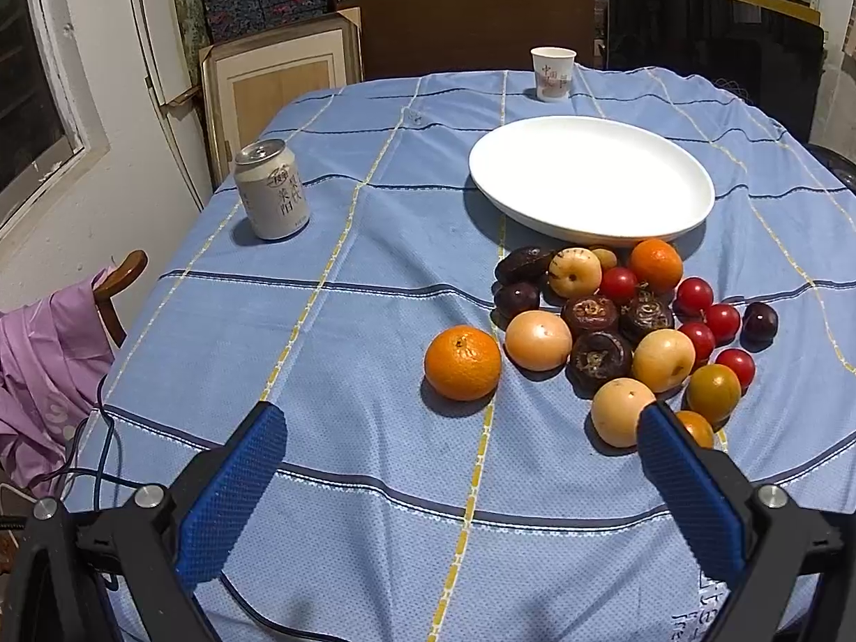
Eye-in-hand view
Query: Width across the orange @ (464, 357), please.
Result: Around 4.6 centimetres.
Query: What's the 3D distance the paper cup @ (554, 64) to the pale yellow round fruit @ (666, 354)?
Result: Around 52.3 centimetres.
